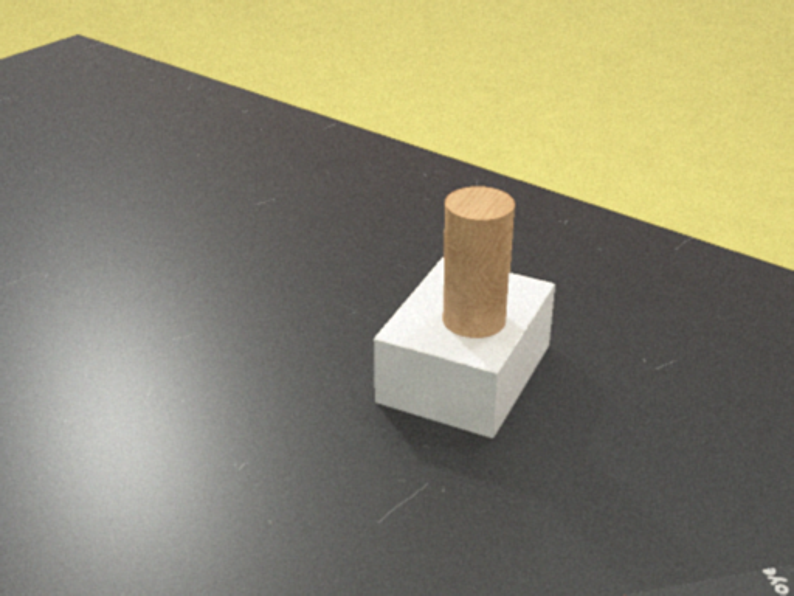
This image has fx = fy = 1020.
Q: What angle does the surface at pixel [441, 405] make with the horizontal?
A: 90°
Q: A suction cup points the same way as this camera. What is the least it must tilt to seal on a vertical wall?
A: 33°
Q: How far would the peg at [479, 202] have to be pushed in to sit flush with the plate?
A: 0.058 meters
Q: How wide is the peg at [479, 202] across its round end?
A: 0.028 meters
